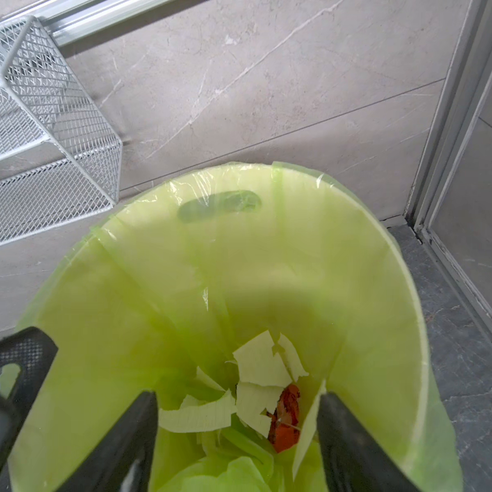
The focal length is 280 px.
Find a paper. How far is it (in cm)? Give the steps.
Pixel: (261, 366)
Edges: (239, 376), (280, 356)
Size in the image = √((280 - 239)² + (376 - 356)²) = 46 px
Real size ≈ 5.9 cm
Depth = focal length × real size / size in the image = 280 × 5.9 / 46 = 35.9 cm
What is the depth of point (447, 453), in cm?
11.9
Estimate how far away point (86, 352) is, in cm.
23.1
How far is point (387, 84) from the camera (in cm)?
35.2
